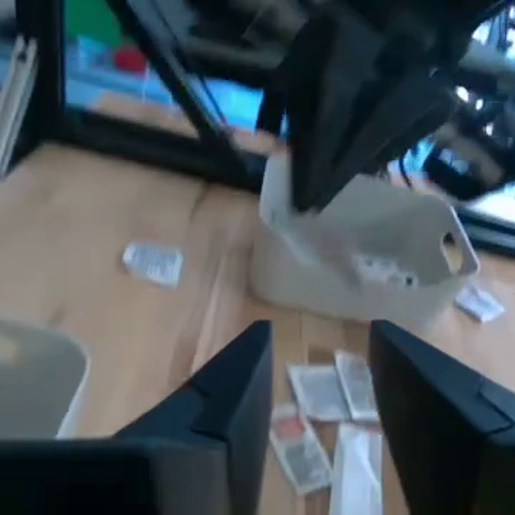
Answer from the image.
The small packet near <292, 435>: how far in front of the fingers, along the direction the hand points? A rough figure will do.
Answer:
0.16 m
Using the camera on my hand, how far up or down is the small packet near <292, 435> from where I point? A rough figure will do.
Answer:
down: 0.17 m
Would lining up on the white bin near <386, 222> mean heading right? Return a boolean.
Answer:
true
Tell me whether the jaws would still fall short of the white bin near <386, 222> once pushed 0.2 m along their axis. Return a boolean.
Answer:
true
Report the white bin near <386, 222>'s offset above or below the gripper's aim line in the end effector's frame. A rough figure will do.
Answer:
down: 0.09 m
